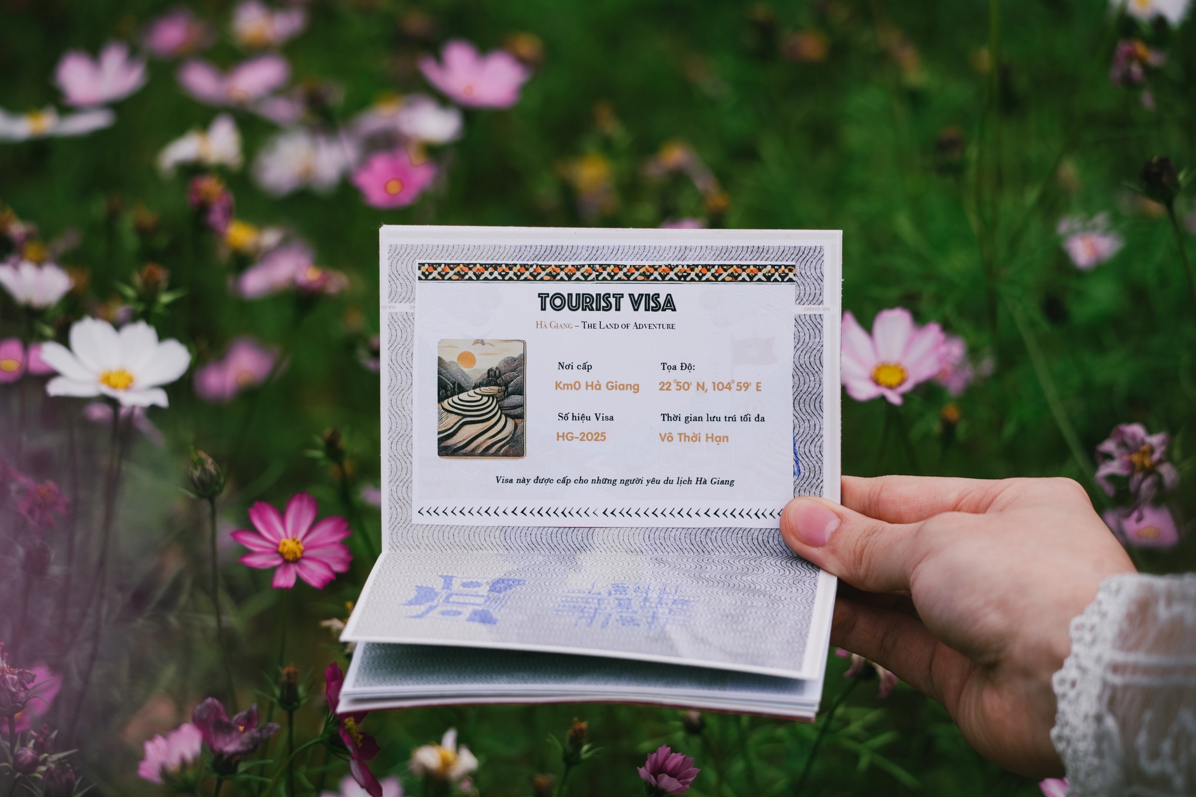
<question>How far is the open passport booklet from where the picture was taken in centimeters?</question>
<answer>40.4 centimeters</answer>
<question>Estimate the camera's range to the spot at x=508, y=307. In centimeters, please.</question>
<answer>40.2 centimeters</answer>
<question>From where this photo was taken, how far away is the spot at x=51, y=640 in centimeters?</question>
<answer>43.4 centimeters</answer>
<question>I'd like the distance from the camera to the spot at x=425, y=407. In centimeters, please.</question>
<answer>40.2 centimeters</answer>
<question>please estimate depth for the spot at x=734, y=569
In centimeters, please.</question>
<answer>39.8 centimeters</answer>
